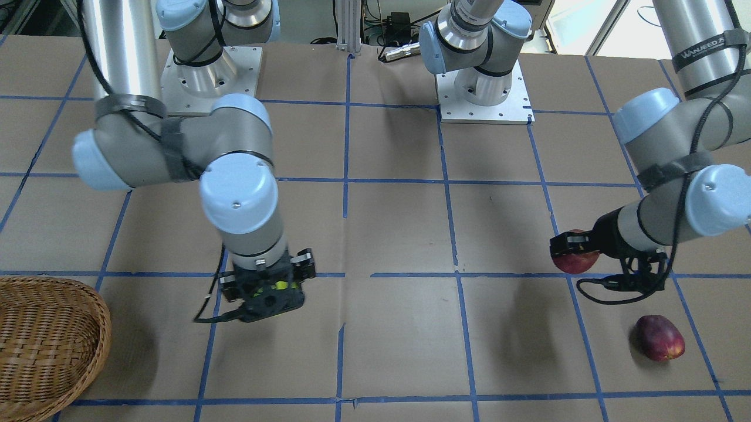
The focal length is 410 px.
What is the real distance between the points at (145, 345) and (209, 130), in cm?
50.7
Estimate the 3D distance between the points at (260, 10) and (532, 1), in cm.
160.5
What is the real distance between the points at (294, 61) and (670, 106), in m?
0.939
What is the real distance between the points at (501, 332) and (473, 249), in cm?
18.3
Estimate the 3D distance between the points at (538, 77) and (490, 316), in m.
0.737
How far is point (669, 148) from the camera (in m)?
0.495
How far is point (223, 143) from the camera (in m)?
0.479
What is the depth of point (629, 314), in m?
0.839
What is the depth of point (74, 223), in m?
0.885
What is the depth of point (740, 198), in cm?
45.5
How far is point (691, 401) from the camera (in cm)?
76.3
